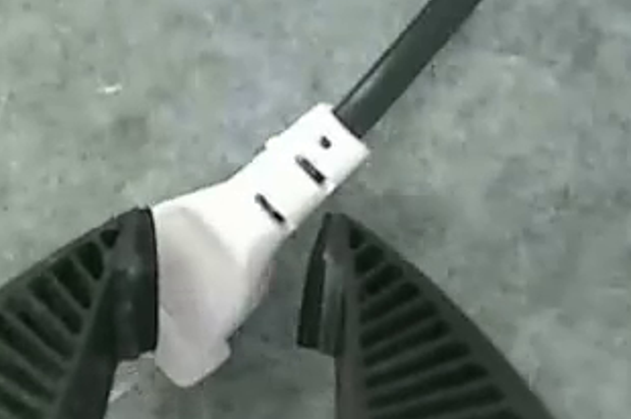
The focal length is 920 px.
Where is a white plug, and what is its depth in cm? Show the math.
Location: (218, 234)
Edge pixels: (159, 327), (311, 108)
Size in the image = sqrt((311 - 159)**2 + (327 - 108)**2) = 267 px
Actual size ~ 3.6 cm
Distance from the camera = focal length * actual size / size in the image = 920 * 3.6 / 267 = 12.4 cm
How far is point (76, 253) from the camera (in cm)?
11.3
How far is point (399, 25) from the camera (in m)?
0.131
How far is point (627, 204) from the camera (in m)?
0.129
